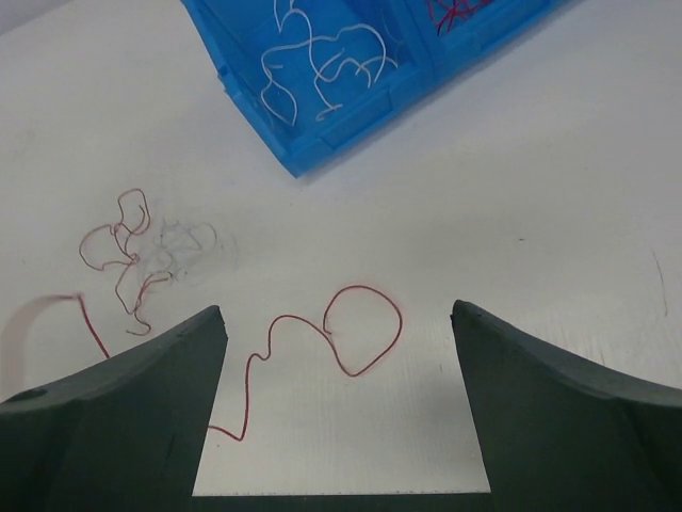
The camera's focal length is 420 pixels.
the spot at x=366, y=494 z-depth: 32.1 cm
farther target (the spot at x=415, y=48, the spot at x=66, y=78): The spot at x=66, y=78
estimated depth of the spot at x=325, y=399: 35.1 cm
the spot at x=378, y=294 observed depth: 35.8 cm
